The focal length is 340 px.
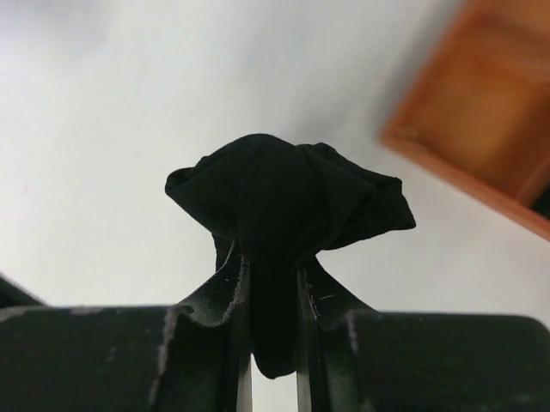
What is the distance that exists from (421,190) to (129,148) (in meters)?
0.250

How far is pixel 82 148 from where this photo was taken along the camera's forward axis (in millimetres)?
306

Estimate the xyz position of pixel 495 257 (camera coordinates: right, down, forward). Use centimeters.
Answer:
(17.5, 4.3, 26.4)

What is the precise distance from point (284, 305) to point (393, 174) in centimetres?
18.5

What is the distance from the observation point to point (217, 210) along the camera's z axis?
0.124 m

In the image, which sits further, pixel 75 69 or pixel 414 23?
pixel 75 69

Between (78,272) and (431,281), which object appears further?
(78,272)

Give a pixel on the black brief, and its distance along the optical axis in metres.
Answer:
(284, 190), 0.119 metres

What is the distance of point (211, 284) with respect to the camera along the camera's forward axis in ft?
0.308

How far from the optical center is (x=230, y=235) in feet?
0.410

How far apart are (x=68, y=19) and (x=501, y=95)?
1.145ft

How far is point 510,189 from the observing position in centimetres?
22.2

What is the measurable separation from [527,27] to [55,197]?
0.403 metres

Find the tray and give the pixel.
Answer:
(490, 112)

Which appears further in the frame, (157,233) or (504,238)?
(157,233)

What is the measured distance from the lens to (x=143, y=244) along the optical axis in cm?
31.0

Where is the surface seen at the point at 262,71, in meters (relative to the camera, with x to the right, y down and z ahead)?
(-0.010, -0.107, 0.271)

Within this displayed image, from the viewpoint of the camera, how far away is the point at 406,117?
230 millimetres

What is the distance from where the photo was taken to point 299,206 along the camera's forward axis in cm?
11.9
